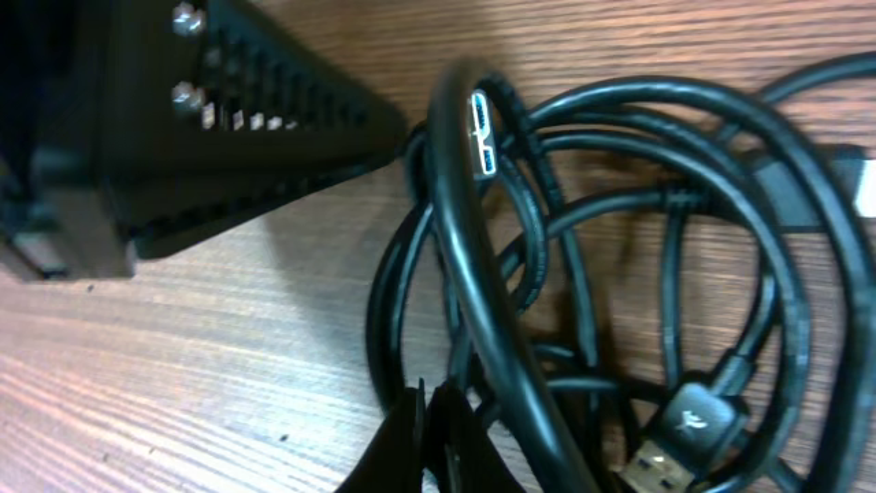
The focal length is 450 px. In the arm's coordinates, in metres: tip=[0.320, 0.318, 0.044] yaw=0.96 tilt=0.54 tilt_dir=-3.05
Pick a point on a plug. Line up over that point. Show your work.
Plug: at (691, 432)
Spot straight below the gripper: (493, 348)
Offset right in the picture ≈ 0.056 m
Offset up in the picture ≈ -0.012 m
Picture right, in the arm's axes = (cos(yaw), sin(yaw)) = (cos(0.96), sin(0.96)) = (0.574, 0.819)
Picture up, in the arm's axes = (-sin(yaw), cos(yaw)) = (-0.819, 0.574)
Move = offset right × picture right + offset up × picture up = 0.056 × (0.574, 0.819) + (-0.012) × (-0.819, 0.574) = (0.042, 0.039) m
Target = tip + move = (0.320, 0.318) + (0.042, 0.039) = (0.362, 0.357) m
Distance to move = √(0.042² + 0.039²) = 0.057 m
Lined up before the move (within 0.02 m)? 0.057 ≥ 0.02, so no
